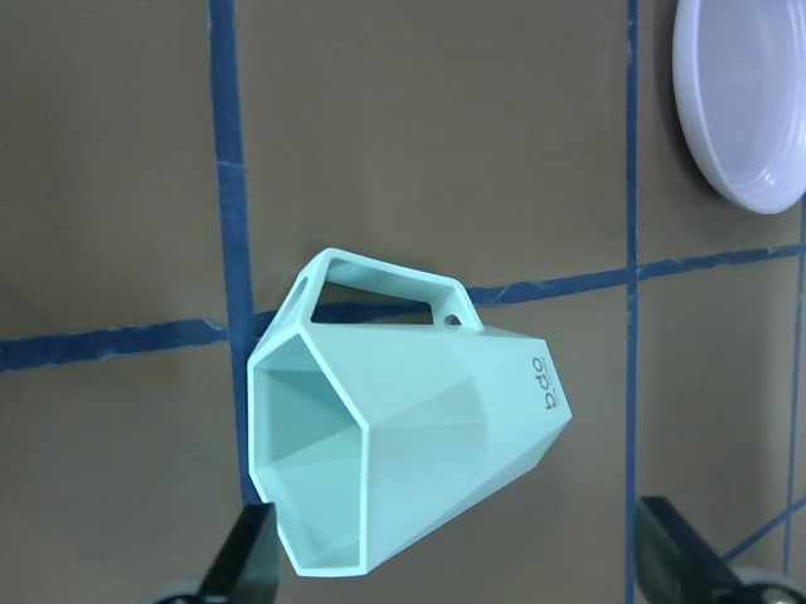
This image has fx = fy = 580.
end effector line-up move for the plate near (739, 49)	right by 8.5 inches, then up by 8.0 inches
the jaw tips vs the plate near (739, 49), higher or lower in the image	lower
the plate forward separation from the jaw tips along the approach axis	10.5 inches
